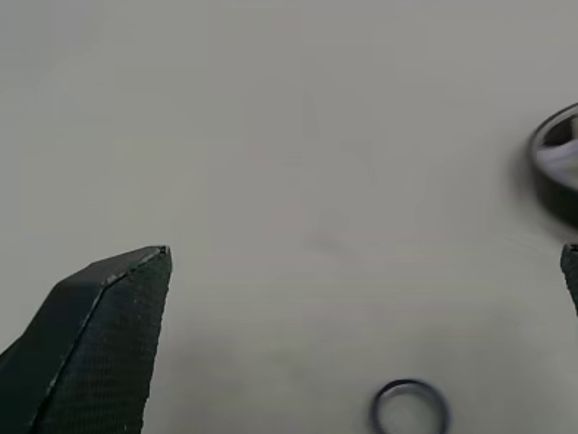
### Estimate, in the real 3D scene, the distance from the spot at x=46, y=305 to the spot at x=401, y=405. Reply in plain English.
A string stretched from the spot at x=46, y=305 to the spot at x=401, y=405 would measure 9.0 cm.

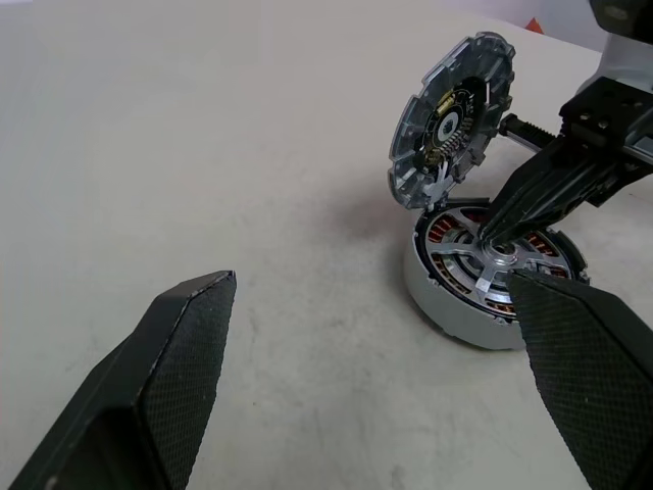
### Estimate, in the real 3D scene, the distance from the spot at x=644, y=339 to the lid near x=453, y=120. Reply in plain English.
A string stretched from the spot at x=644, y=339 to the lid near x=453, y=120 would measure 14.5 cm.

